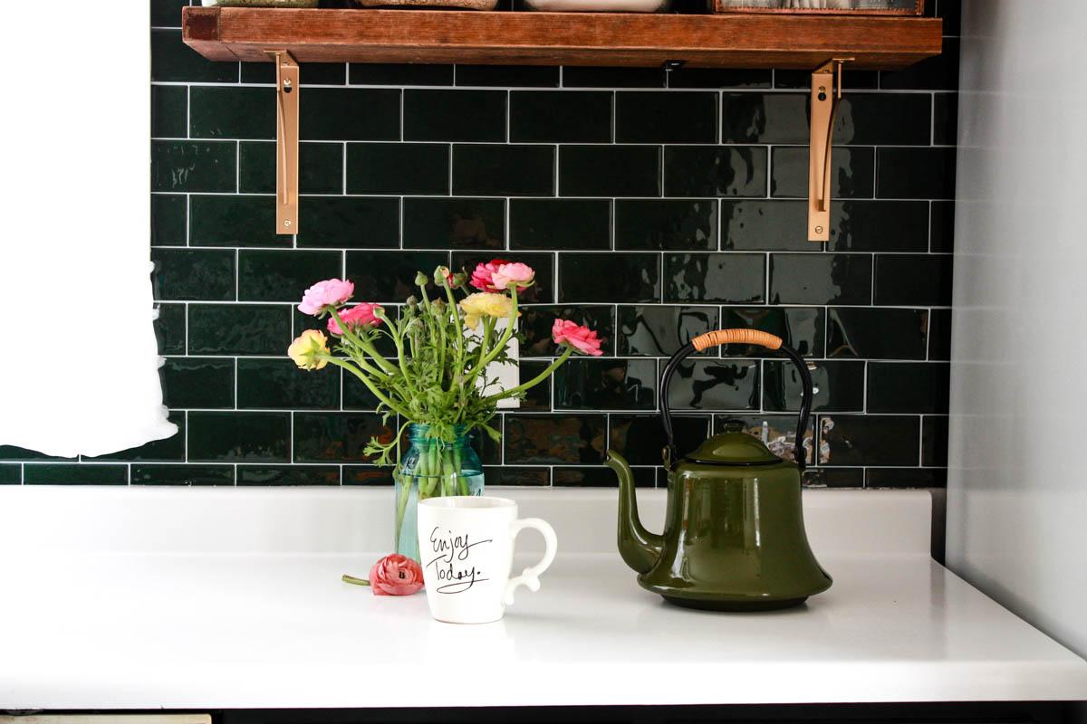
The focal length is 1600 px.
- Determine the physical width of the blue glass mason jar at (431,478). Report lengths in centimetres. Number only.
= 9
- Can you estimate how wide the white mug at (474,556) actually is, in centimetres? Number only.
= 12
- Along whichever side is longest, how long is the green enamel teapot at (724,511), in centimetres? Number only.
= 27
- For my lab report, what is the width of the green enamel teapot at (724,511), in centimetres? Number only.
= 18
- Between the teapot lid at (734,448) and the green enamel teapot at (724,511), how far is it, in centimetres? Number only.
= 7
